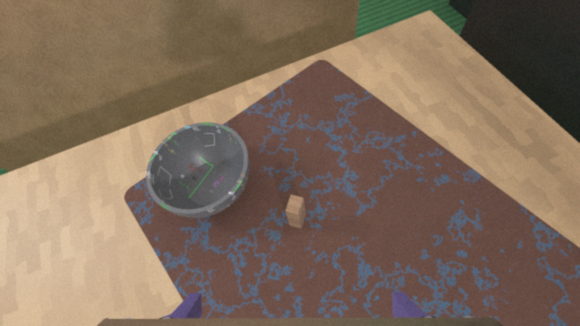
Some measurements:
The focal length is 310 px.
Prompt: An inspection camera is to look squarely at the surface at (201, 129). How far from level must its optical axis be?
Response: Approximately 8°

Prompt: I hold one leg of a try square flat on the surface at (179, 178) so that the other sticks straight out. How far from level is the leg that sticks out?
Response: Approximately 43°

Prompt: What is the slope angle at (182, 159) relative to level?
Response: Approximately 56°

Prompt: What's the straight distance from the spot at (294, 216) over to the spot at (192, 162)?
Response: Approximately 17 cm

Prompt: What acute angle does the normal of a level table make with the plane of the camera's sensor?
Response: Approximately 61°

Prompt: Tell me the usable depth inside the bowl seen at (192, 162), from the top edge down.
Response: Approximately 5 cm

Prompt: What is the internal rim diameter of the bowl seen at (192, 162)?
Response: Approximately 12 cm

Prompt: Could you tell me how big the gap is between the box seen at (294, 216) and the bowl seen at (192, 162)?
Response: Approximately 6 cm

